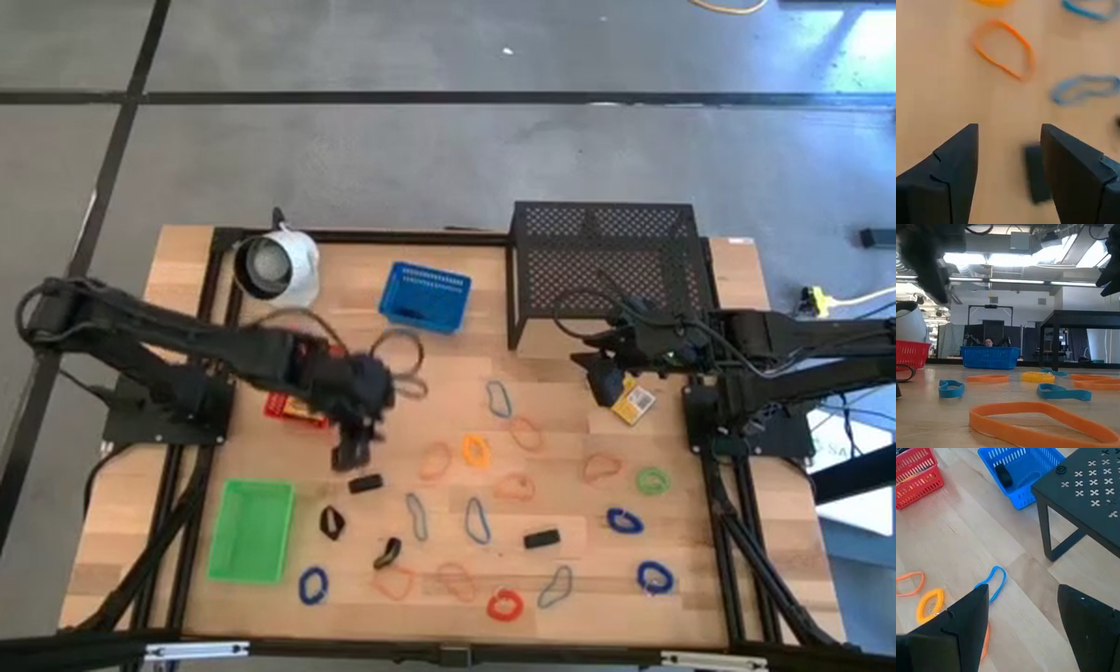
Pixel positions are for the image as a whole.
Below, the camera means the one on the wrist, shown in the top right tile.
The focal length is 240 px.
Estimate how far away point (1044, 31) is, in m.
0.254
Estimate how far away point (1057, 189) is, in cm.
8.6
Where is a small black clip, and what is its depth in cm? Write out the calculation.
Pixel: (1036, 172)
Endpoints: (1029, 145), (1042, 202)
Size in the image = √((1042 - 1029)² + (202 - 145)²) = 58 px
Real size ≈ 5.2 cm
Depth = focal length × real size / size in the image = 240 × 5.2 / 58 = 21.5 cm
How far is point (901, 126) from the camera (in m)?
0.215
